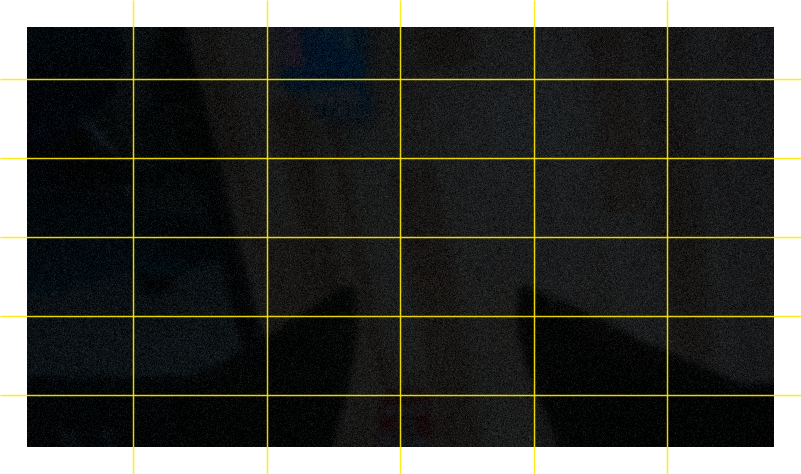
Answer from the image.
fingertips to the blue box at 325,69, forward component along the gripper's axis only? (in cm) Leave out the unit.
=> 12
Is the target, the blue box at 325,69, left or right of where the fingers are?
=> left
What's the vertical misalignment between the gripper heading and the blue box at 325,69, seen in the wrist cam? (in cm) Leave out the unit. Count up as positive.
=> 7
